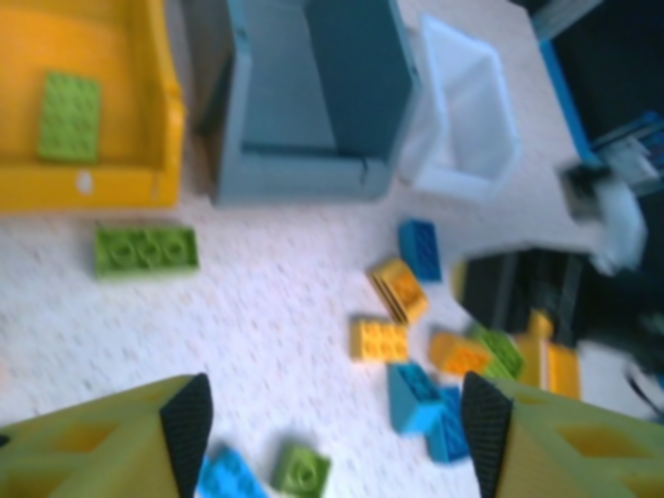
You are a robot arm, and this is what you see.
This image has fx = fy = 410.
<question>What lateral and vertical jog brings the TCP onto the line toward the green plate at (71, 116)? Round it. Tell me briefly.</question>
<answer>Just 7 inches to the left and 1 inch up.</answer>
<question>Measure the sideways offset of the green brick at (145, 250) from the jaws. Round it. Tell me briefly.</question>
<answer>About 5 inches to the left.</answer>
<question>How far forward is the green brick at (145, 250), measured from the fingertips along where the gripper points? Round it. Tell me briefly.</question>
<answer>The green brick at (145, 250): 7 inches.</answer>
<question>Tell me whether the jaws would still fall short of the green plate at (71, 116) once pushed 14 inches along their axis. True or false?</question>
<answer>false</answer>
